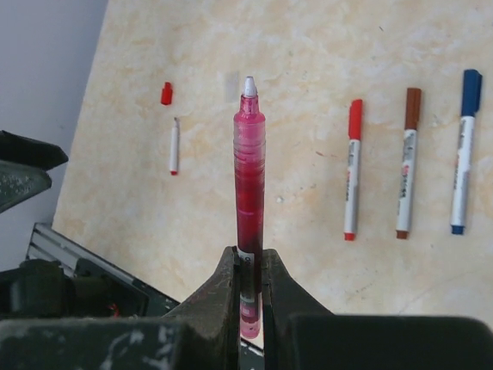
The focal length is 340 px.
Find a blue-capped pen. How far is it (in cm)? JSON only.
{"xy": [472, 77], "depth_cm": 28.2}
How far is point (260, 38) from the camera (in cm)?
43.2
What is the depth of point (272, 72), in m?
0.413
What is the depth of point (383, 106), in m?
0.331
